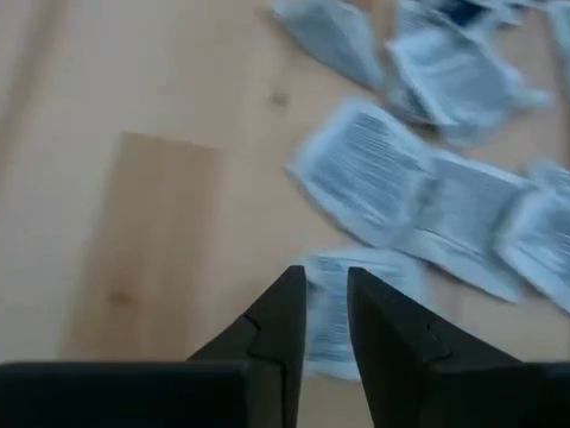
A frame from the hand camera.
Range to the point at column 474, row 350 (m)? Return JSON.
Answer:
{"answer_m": 0.061}
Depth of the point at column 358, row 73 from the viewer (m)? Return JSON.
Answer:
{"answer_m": 0.153}
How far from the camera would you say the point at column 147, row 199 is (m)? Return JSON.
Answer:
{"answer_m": 0.141}
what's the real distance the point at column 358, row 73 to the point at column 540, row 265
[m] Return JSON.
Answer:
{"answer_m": 0.099}
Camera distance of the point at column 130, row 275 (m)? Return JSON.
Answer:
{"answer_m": 0.134}
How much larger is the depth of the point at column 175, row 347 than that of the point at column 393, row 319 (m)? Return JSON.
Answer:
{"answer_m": 0.057}
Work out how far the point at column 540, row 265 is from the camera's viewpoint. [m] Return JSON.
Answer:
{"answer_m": 0.138}
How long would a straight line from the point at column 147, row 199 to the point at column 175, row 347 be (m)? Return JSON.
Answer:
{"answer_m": 0.053}
